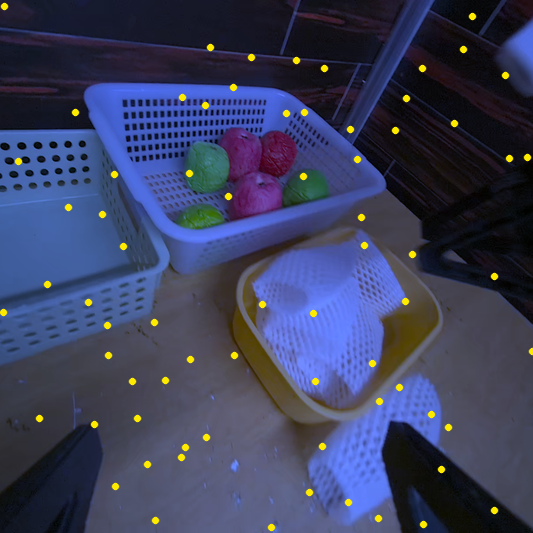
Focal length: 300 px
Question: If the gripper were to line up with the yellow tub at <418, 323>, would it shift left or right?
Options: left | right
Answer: right

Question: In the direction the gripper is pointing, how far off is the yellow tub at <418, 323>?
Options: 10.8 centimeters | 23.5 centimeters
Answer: 23.5 centimeters

